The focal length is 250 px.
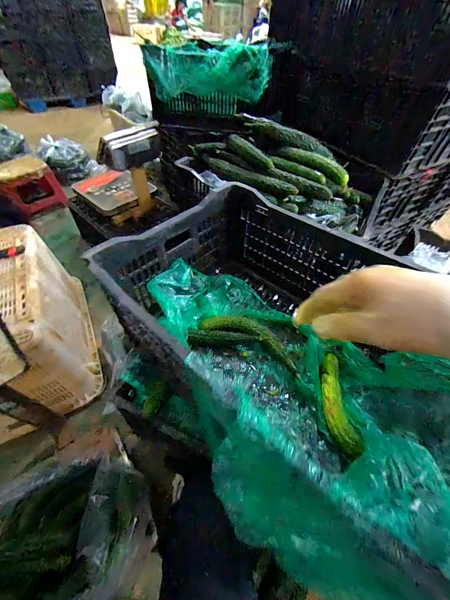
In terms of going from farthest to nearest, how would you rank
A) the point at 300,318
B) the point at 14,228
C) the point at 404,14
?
the point at 14,228, the point at 404,14, the point at 300,318

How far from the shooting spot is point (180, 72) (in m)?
0.832

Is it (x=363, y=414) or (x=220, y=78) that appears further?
(x=220, y=78)

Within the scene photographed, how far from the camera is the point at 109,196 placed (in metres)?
1.173

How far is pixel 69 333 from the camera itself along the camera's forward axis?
831 millimetres

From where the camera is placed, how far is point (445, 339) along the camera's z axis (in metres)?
0.155

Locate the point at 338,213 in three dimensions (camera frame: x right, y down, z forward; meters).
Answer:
(0.340, -0.260, 0.743)

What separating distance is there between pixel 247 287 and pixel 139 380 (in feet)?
1.072

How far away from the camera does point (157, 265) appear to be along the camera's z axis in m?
0.527

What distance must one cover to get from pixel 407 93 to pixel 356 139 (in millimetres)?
168

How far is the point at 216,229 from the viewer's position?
0.614 metres

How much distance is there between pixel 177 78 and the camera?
2.765 feet

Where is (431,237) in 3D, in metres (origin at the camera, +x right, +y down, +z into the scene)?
(0.774, -0.235, 0.926)

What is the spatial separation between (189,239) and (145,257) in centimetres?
11.9

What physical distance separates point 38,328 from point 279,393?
2.105 feet

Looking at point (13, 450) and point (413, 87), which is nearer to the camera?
point (413, 87)

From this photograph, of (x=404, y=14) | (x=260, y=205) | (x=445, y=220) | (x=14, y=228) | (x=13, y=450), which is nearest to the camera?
(x=260, y=205)

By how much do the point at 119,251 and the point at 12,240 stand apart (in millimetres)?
736

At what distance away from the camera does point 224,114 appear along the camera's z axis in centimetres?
93.1

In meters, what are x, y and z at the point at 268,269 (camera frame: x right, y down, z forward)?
(0.117, -0.083, 0.665)

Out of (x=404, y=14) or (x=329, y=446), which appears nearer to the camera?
(x=329, y=446)

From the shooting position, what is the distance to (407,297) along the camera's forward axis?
0.540 ft

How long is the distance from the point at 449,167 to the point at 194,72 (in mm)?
989
